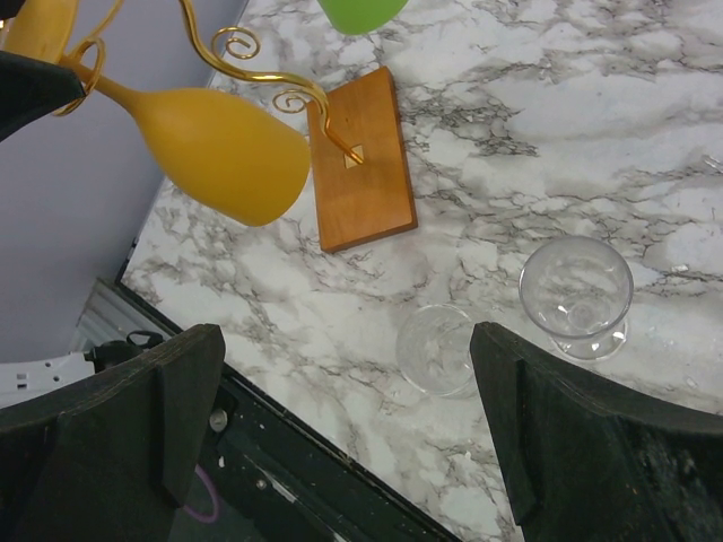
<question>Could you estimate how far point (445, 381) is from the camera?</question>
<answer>17.9 inches</answer>
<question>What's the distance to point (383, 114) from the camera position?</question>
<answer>20.9 inches</answer>
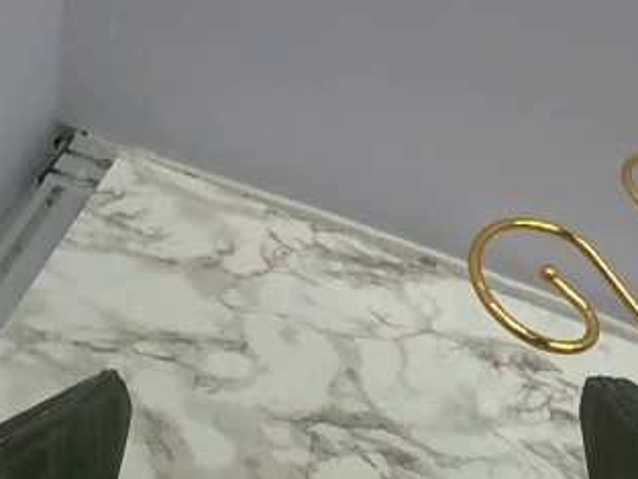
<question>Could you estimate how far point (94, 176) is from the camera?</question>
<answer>28.4 inches</answer>
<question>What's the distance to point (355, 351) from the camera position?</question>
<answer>25.6 inches</answer>
